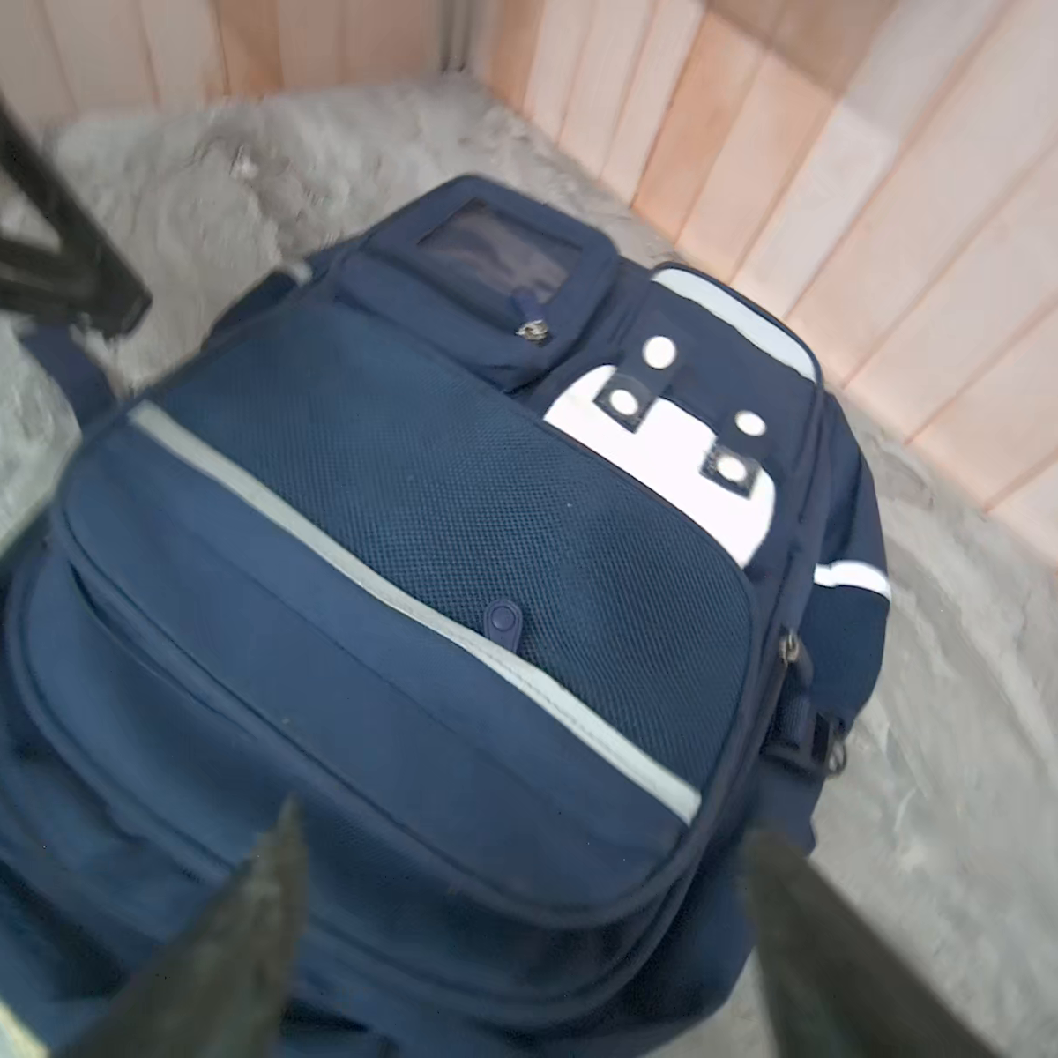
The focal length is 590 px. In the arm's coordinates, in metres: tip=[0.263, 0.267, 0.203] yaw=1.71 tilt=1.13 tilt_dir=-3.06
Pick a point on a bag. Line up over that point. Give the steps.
Bag: at (458, 570)
Spot straight below the gripper: (470, 925)
Gap right in the picture ≈ -0.011 m
Gap up in the picture ≈ 0.101 m
Picture right, in the arm's axes = (cos(yaw), sin(yaw)) = (cos(1.71), sin(1.71)) = (-0.139, 0.990)
Picture up, in the arm's axes = (-sin(yaw), cos(yaw)) = (-0.990, -0.139)
Move = gap right × picture right + gap up × picture up = -0.011 × (-0.139, 0.990) + 0.101 × (-0.990, -0.139) = (-0.098, -0.025) m
Goal = tip + move = (0.263, 0.267) + (-0.098, -0.025) = (0.165, 0.242) m
Length of the move = √((-0.098)² + (-0.025)²) = 0.101 m
Lined up already (within 0.02 m)? 0.101 ≥ 0.02, so no
